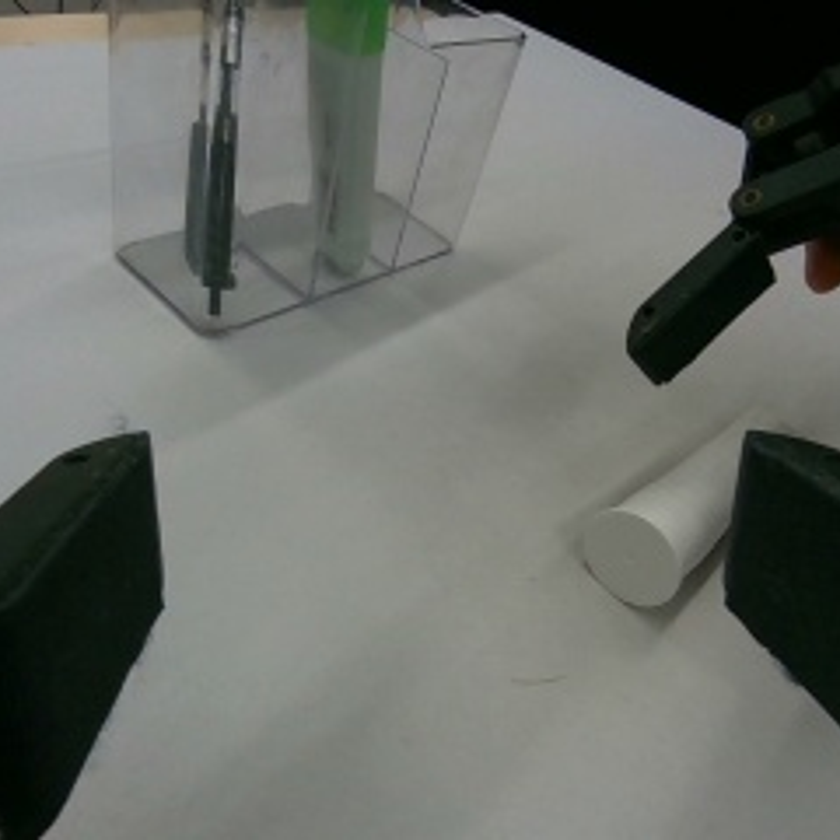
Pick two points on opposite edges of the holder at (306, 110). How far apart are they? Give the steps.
True span: about 13.1 cm
Edges: (113, 168), (481, 168)
Span in pixels = 481 - 113 = 368 px
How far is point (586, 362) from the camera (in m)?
0.279
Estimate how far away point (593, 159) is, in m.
0.432
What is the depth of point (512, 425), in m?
0.244
